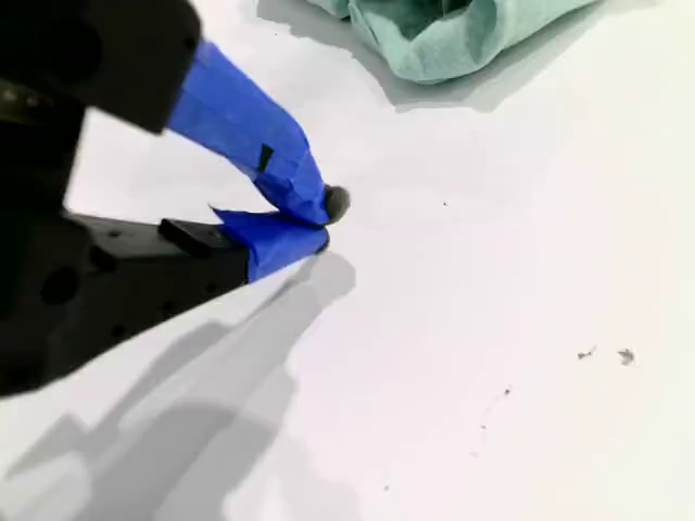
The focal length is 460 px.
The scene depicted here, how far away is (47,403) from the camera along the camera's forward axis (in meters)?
0.149

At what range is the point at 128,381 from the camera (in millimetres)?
147

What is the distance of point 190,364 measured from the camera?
0.145 metres

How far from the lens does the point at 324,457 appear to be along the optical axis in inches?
4.53

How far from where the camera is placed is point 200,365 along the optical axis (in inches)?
5.68

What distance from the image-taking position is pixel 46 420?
145 mm

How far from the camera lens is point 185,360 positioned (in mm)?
147

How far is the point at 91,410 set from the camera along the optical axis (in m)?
0.143
